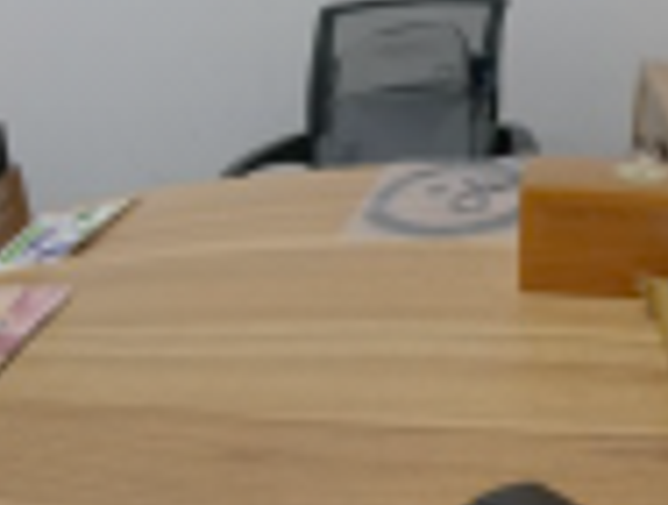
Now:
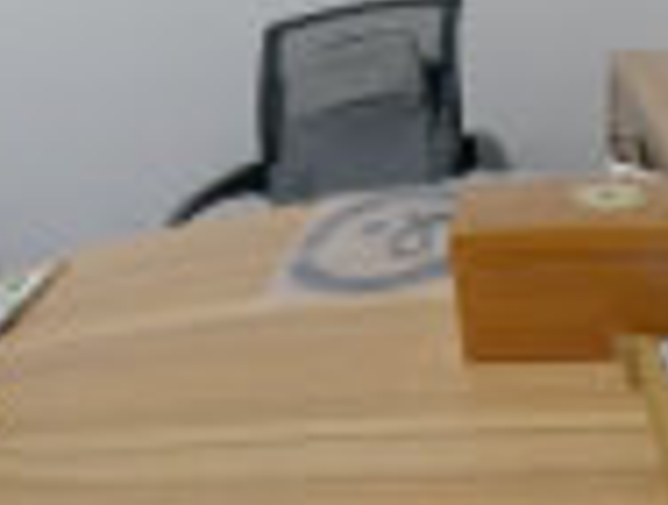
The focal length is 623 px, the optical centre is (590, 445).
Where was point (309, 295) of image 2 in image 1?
[385, 235]
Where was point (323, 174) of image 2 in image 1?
[369, 148]
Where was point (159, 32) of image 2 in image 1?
[212, 2]
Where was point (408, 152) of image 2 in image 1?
[449, 136]
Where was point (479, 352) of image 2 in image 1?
[532, 282]
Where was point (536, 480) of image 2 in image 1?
[574, 370]
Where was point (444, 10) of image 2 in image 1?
[490, 9]
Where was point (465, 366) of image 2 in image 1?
[519, 292]
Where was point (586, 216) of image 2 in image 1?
[624, 185]
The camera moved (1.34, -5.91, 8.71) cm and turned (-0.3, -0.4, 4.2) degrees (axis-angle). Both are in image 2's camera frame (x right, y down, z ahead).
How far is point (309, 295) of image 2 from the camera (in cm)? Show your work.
In image 1: (385, 235)
Lens distortion: too large to triangulate
Estimated depth ≈ 37.3 cm
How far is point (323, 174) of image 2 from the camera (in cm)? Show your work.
In image 1: (369, 148)
Lens distortion: too large to triangulate
Estimated depth ≈ 92.3 cm
